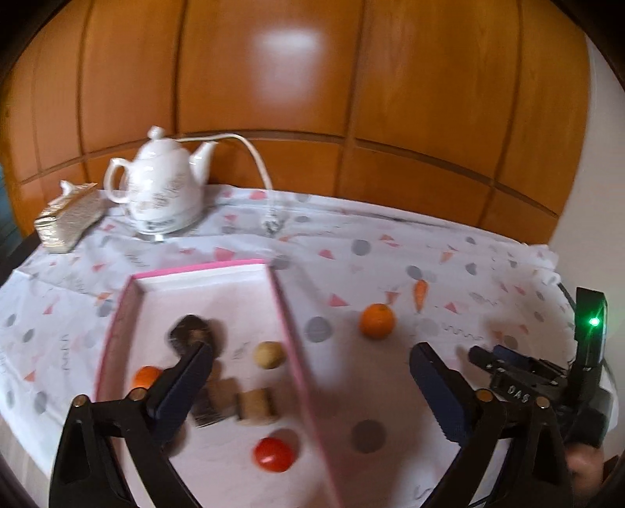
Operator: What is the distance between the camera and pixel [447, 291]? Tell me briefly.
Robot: 351 mm, roughly.
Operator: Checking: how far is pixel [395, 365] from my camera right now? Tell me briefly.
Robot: 233 mm, roughly.
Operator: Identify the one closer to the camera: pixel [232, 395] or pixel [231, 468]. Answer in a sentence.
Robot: Pixel [231, 468] is nearer.
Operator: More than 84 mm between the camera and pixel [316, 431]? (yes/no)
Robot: yes
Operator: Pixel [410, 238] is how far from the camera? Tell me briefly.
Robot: Roughly 451 mm.
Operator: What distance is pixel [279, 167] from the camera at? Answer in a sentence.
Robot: That's 474 mm.
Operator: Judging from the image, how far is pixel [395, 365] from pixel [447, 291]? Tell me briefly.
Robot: Estimated: 191 mm.
